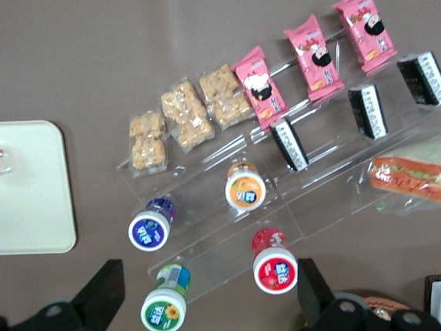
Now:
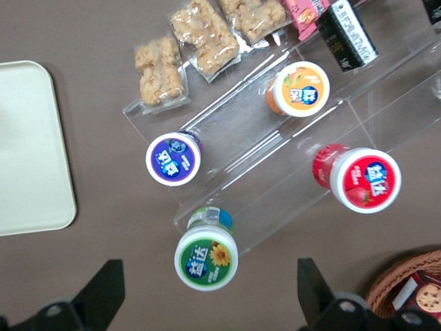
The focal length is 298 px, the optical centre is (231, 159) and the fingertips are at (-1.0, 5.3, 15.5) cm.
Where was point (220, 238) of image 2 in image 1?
[173, 301]
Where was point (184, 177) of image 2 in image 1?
[155, 245]
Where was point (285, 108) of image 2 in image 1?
[232, 204]
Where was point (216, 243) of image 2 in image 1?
[170, 304]
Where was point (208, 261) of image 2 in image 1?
[163, 315]
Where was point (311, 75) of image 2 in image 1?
[252, 183]
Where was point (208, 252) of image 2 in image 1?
[164, 309]
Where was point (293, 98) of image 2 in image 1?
[238, 198]
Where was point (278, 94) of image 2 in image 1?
[227, 194]
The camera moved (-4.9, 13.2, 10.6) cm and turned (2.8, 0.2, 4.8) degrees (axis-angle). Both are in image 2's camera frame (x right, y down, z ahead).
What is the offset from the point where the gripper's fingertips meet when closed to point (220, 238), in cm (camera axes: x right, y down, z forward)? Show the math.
Match in image 1: (173, 301)
Lens distortion: small
Corrected for the turn = (173, 301) rotated by (-2.8, -0.2, -4.8) degrees = (183, 324)
Parallax in y = 324 - 238 = 86 px
Pixels from centre = 324 - 159 = 165 px
Depth = (focal length * move down - pixels from centre * move ahead) / parallax = (298 * 13.2 - 165 * 10.6) / 86 = (3933.6 - 1749) / 86 = 2184.6 / 86 = 25.4 cm
Right of the camera = (x - centre x) * depth / focal length = (220 - 231) * 25.4 / 298 = -0.9 cm
Down from the camera = (y - centre y) * depth / focal length = (238 - 159) * 25.4 / 298 = 6.7 cm
From the fingertips = (right, down, depth) - fingertips = (-0.9, 6.7, 25.4) - (-1.0, 5.3, 15.5) = (0.1, 1.4, 9.9) cm
Between the fingers? no
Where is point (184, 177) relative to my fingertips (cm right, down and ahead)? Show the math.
Match in image 1: (155, 245)
Lens distortion: small
Corrected for the turn = (155, 245) rotated by (-2.8, -0.2, -4.8) degrees = (161, 267)
Parallax in y = 267 - 177 = 90 px
Pixels from centre = 267 - 159 = 108 px
Depth = (focal length * move down - pixels from centre * move ahead) / parallax = (298 * 13.2 - 108 * 10.6) / 90 = (3933.6 - 1144.8) / 90 = 2788.8 / 90 = 31.0 cm
Right of the camera = (x - centre x) * depth / focal length = (184 - 231) * 31.0 / 298 = -4.9 cm
Down from the camera = (y - centre y) * depth / focal length = (177 - 159) * 31.0 / 298 = 1.9 cm
From the fingertips = (right, down, depth) - fingertips = (-4.9, 1.9, 31.0) - (-1.0, 5.3, 15.5) = (-3.9, -3.4, 15.5) cm
Between the fingers? no
